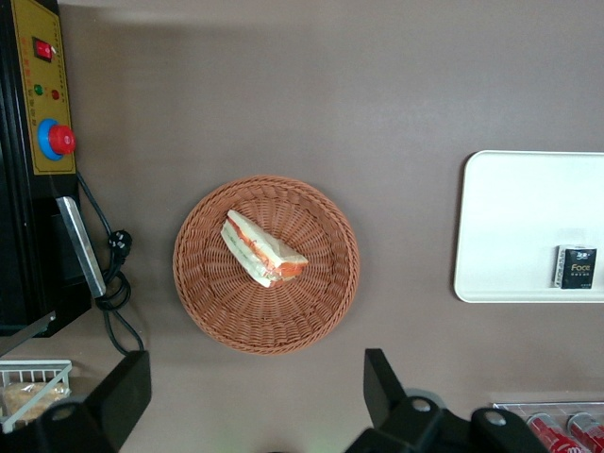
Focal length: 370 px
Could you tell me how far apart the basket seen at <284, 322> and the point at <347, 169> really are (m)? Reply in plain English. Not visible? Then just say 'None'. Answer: Taking depth into account, the basket seen at <284, 322> and the point at <347, 169> are 0.283 m apart.
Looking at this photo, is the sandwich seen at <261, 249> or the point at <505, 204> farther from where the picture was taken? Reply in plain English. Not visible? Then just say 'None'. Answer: Checking the sandwich seen at <261, 249> against the point at <505, 204>, the farther from the camera turns out to be the point at <505, 204>.
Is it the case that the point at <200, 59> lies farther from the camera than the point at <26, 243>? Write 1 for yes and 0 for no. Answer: 1
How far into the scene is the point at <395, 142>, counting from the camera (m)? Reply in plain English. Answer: The camera is separated from the point at <395, 142> by 0.606 m.
